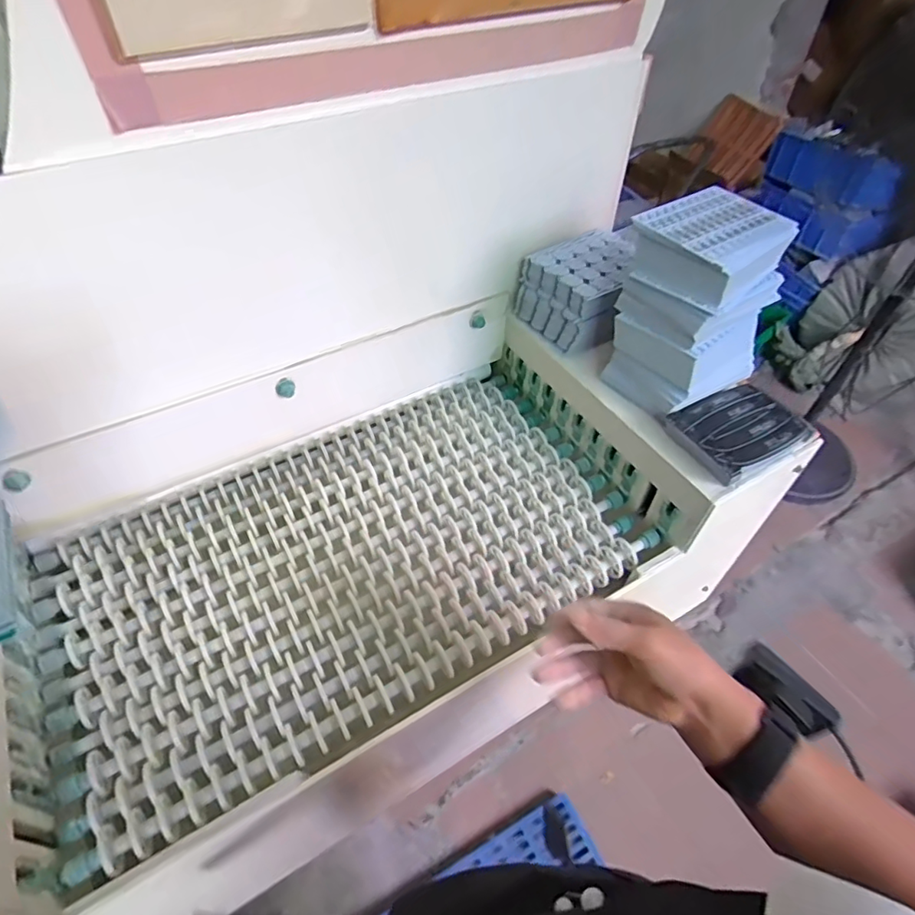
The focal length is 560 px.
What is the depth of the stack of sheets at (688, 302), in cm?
66.9
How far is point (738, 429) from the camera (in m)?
0.641
